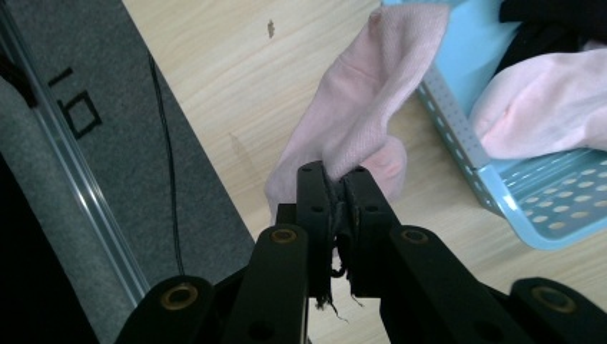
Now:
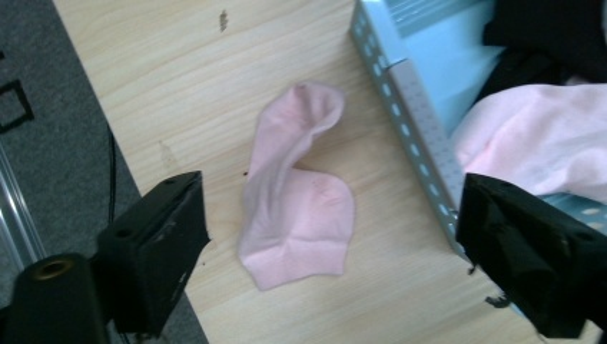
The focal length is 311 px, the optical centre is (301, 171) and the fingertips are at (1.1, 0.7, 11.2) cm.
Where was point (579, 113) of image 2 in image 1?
[590, 75]
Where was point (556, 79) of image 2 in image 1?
[573, 45]
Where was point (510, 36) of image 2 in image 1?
[524, 12]
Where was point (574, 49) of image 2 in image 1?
[588, 16]
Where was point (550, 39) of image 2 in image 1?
[563, 10]
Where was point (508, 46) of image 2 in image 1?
[524, 21]
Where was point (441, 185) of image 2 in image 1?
[461, 149]
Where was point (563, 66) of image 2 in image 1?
[580, 32]
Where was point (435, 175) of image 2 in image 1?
[456, 142]
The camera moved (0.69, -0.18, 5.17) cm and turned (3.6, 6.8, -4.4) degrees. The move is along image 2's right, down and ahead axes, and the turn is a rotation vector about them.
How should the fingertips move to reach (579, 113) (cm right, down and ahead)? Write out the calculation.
Same point in image 1: (590, 75)
Lens distortion: small
With the camera's turn undone = (590, 75) rotated by (-3.6, -6.8, 4.4) degrees = (529, 122)
Shift in x = 529 - 579 = -50 px
Pixels from centre = 529 - 301 = 228 px
Depth = (focal length * move right - pixels from centre * move ahead) / shift = (311 * 0.69 - 228 * 5.17) / (-50) = (214.59 - 1178.76) / (-50) = -964.17 / (-50) = 19.3 cm
Right of the camera = (x - centre x) * depth / focal length = (579 - 301) * 19.3 / 311 = 17.3 cm
Down from the camera = (y - centre y) * depth / focal length = (113 - 171) * 19.3 / 311 = -3.6 cm
Offset = (right, down, depth) - fingertips = (17.3, -3.6, 19.3) - (1.1, 0.7, 11.2) = (16.2, -4.3, 8.1) cm
Would closing now pinch that exact spot? no
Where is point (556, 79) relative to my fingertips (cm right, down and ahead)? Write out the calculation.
Same point in image 1: (573, 45)
Lens distortion: small
With the camera's turn undone = (573, 45) rotated by (-3.6, -6.8, 4.4) degrees = (516, 95)
Shift in x = 516 - 556 = -40 px
Pixels from centre = 516 - 301 = 215 px
Depth = (focal length * move right - pixels from centre * move ahead) / shift = (311 * 0.69 - 215 * 5.17) / (-40) = (214.59 - 1111.55) / (-40) = -896.96 / (-40) = 22.4 cm
Right of the camera ≈ 18.5 cm
Down from the camera ≈ -6.7 cm
Offset = (right, down, depth) - fingertips = (18.5, -6.7, 22.4) - (1.1, 0.7, 11.2) = (17.4, -7.4, 11.2) cm
Would closing now pinch that exact spot? no
